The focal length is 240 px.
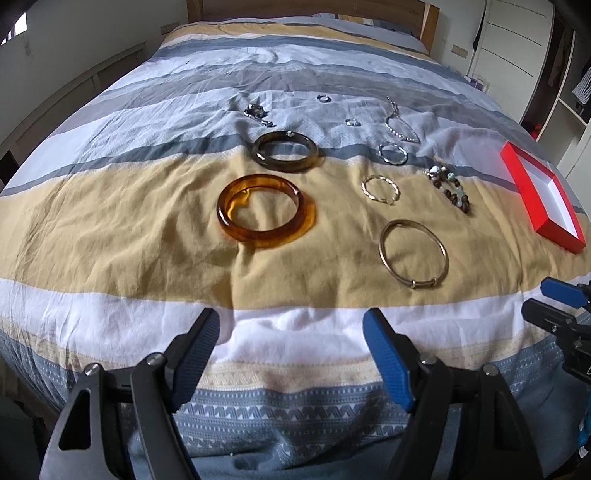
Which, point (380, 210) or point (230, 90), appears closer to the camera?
point (380, 210)

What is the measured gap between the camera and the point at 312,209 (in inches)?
7.93

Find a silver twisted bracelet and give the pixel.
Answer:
(392,153)

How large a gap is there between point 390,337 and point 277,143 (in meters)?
0.247

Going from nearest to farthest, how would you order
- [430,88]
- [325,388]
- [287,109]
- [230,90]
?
[325,388], [287,109], [230,90], [430,88]

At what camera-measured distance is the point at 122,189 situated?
0.702ft

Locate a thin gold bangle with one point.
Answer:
[413,253]

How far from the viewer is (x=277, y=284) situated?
0.166 meters

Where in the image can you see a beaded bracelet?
(448, 188)

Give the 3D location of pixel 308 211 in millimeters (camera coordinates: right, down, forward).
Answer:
(11, -24, 200)

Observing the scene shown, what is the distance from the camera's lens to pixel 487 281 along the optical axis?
0.172m

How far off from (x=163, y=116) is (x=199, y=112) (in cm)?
6.9

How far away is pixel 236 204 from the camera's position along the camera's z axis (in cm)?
20.3

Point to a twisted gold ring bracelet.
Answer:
[380, 188]

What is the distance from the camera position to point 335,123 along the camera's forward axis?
30.3 centimetres

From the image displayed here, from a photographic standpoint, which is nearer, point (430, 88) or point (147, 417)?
point (147, 417)

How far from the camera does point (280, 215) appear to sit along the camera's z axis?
7.80 inches

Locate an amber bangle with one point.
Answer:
[266,211]

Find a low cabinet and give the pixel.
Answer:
[64, 99]

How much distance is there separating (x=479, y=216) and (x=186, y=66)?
0.809 m

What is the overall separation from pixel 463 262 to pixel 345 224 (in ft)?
0.391

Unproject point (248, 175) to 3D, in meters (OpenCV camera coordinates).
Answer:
(-0.044, -0.060, 0.214)

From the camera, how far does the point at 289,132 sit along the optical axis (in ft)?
0.892
